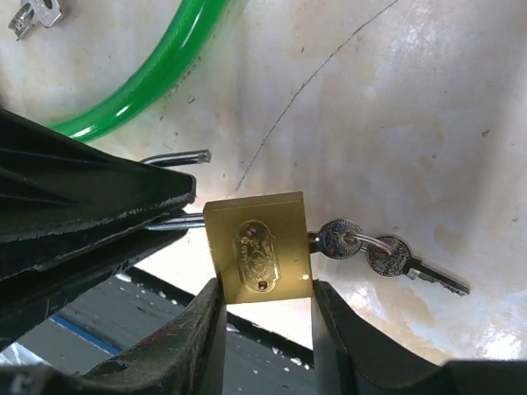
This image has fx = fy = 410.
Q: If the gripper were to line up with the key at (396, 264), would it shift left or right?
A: Right.
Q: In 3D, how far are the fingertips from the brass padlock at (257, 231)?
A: Around 1.2 in to the brass padlock at (257, 231).
